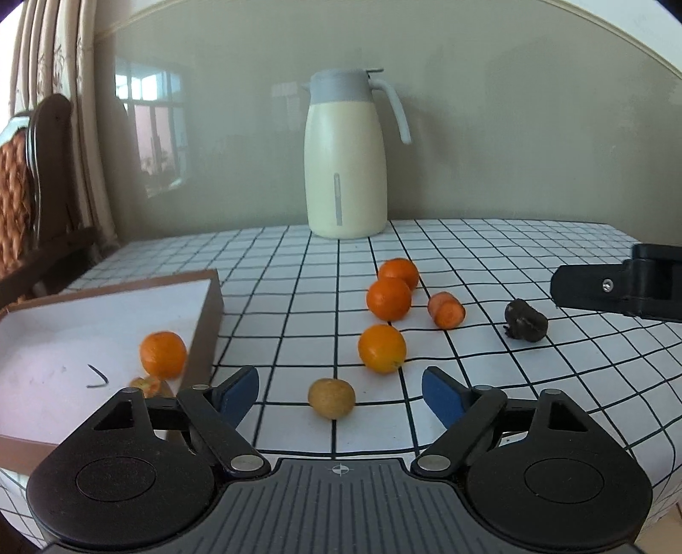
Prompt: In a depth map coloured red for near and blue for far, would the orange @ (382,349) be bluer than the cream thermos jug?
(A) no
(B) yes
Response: (A) no

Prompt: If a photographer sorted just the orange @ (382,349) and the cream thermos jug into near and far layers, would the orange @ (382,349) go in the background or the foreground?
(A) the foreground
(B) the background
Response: (A) the foreground

